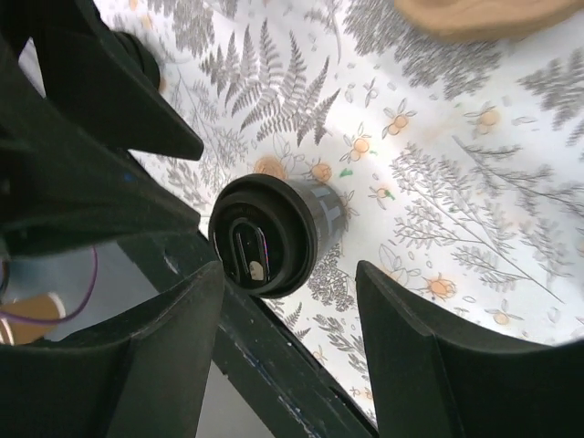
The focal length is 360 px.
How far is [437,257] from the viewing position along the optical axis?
287 mm

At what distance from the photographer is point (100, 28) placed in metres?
0.159

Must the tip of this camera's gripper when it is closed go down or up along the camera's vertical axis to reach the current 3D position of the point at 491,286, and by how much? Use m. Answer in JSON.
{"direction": "down", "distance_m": 0.029}

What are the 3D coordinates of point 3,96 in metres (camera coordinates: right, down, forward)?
(-0.079, -0.035, 0.097)

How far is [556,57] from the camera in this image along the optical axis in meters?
0.222

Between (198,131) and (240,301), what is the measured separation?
0.642 ft

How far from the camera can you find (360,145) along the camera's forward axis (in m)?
0.299

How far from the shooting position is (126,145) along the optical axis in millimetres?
197

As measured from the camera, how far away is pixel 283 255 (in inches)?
9.17

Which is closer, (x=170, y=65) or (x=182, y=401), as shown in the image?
(x=182, y=401)

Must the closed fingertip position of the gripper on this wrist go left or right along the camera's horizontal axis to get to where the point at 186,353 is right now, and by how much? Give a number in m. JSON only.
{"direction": "left", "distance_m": 0.028}

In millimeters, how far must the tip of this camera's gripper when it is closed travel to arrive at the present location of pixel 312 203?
110

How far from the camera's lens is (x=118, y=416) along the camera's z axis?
2.54 inches

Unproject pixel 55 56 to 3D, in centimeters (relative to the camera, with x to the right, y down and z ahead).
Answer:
(-10.4, -7.3, 15.6)

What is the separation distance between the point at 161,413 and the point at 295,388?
350 millimetres

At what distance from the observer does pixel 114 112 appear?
18.1 centimetres

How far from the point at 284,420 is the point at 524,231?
329 mm

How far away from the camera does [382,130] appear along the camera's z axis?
28.6 cm

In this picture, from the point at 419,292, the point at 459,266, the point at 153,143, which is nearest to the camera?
the point at 153,143

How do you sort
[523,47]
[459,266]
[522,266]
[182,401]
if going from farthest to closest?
[459,266]
[522,266]
[523,47]
[182,401]

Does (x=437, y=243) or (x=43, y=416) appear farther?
(x=437, y=243)

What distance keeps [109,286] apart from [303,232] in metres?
0.435

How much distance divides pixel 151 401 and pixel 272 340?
0.341m

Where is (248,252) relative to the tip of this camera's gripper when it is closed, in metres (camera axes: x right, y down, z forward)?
(-0.029, 0.001, 0.100)

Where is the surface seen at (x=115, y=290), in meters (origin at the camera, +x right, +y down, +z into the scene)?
(-0.269, 0.103, 0.543)

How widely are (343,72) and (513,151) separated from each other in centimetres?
14.1

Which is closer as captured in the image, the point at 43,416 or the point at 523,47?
the point at 43,416
